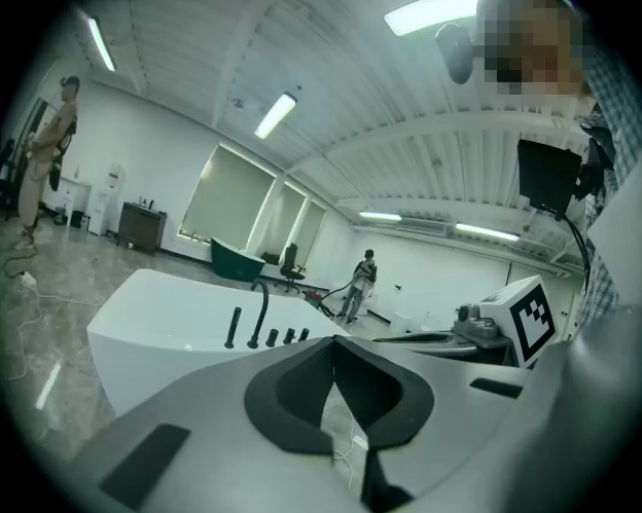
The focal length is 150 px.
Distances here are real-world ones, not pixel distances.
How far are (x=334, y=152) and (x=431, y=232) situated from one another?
283.6cm

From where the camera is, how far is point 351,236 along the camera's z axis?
5.626 meters

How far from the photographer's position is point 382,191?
318.3 centimetres

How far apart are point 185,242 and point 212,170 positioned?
1.647 metres

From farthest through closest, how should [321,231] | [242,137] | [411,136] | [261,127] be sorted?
1. [321,231]
2. [242,137]
3. [261,127]
4. [411,136]

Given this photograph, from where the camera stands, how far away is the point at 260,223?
369.6 cm

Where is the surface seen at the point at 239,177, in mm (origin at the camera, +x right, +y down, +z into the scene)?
(-1903, -1829, 3161)

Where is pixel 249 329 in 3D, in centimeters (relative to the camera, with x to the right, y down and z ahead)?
(-63.2, 63.9, 123.0)

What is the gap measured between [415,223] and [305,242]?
3.075 metres

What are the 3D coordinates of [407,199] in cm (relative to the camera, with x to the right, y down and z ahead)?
(183.0, -120.9, 290.8)

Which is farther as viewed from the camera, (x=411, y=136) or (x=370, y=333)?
(x=370, y=333)

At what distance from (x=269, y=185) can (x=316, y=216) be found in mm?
1649

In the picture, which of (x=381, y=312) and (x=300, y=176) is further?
(x=381, y=312)

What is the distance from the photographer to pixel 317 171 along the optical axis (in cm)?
337.8

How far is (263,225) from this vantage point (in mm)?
3747

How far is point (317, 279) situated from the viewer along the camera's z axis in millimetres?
5070

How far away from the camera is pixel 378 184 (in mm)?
2989

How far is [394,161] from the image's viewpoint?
2.132m

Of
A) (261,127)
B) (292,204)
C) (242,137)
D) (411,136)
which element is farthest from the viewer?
(292,204)

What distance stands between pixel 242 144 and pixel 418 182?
11.833ft

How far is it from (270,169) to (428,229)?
162.88 inches

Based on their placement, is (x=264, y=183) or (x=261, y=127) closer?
(x=261, y=127)

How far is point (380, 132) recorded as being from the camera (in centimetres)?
161.1
